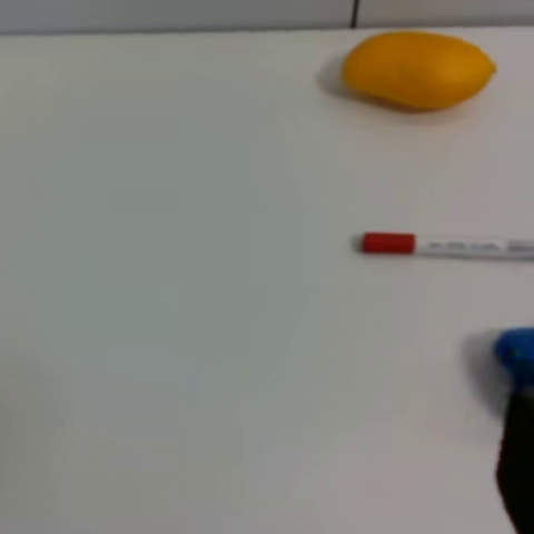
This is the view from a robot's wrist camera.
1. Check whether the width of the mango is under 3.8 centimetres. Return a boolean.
False
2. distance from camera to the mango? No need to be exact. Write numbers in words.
Fifty-five centimetres.
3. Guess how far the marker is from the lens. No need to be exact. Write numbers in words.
Fifty-one centimetres.
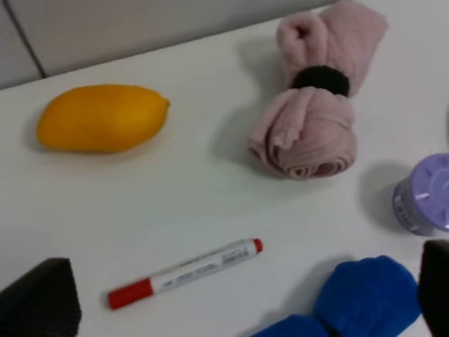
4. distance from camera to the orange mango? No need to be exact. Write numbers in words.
Thirty-six centimetres.
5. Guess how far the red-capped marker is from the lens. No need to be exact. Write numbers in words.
Thirty-five centimetres.
